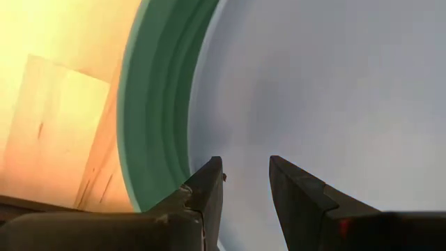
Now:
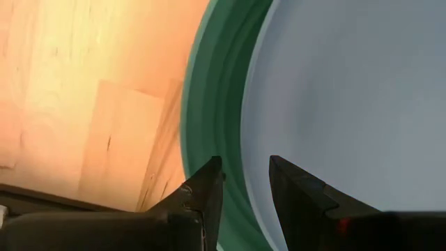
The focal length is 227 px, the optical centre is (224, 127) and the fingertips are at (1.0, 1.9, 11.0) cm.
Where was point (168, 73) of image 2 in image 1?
[115, 53]
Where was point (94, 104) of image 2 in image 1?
[21, 84]
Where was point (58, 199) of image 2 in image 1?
out of view
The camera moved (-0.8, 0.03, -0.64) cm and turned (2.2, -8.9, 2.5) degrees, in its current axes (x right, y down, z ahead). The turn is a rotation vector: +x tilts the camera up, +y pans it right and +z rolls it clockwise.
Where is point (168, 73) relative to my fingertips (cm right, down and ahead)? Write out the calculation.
In image 1: (115, 53)
Lens distortion: small
With the camera's turn undone = (115, 53) rotated by (-2.2, 8.9, -2.5) degrees = (154, 70)
Disparity in x = 154 - 168 = -14 px
Pixels from centre = 154 - 224 = -70 px
Depth = (focal length * move right - pixels from centre * move ahead) / disparity = (227 * (-0.8) - (-70) * (-0.64)) / (-14) = (-181.6 - 44.8) / (-14) = -226.4 / (-14) = 16.2 cm
Right of the camera = (x - centre x) * depth / focal length = (168 - 224) * 16.2 / 227 = -4.0 cm
Down from the camera = (y - centre y) * depth / focal length = (73 - 127) * 16.2 / 227 = -3.9 cm
From the fingertips = (right, down, depth) - fingertips = (-4.0, -3.9, 16.2) - (1.0, 1.9, 11.0) = (-5.0, -5.8, 5.2) cm
If I closed now, would that point be between the fingertips? no
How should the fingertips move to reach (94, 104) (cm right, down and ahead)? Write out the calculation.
In image 1: (21, 84)
Lens distortion: small
With the camera's turn undone = (21, 84) rotated by (-2.2, 8.9, -2.5) degrees = (77, 104)
Disparity in x = 77 - 94 = -17 px
Pixels from centre = 77 - 224 = -147 px
Depth = (focal length * move right - pixels from centre * move ahead) / disparity = (227 * (-0.8) - (-147) * (-0.64)) / (-17) = (-181.6 - 94.08) / (-17) = -275.68 / (-17) = 16.2 cm
Right of the camera = (x - centre x) * depth / focal length = (94 - 224) * 16.2 / 227 = -9.3 cm
Down from the camera = (y - centre y) * depth / focal length = (104 - 127) * 16.2 / 227 = -1.6 cm
From the fingertips = (right, down, depth) - fingertips = (-9.3, -1.6, 16.2) - (1.0, 1.9, 11.0) = (-10.3, -3.5, 5.2) cm
If I closed now, would that point be between the fingertips? no
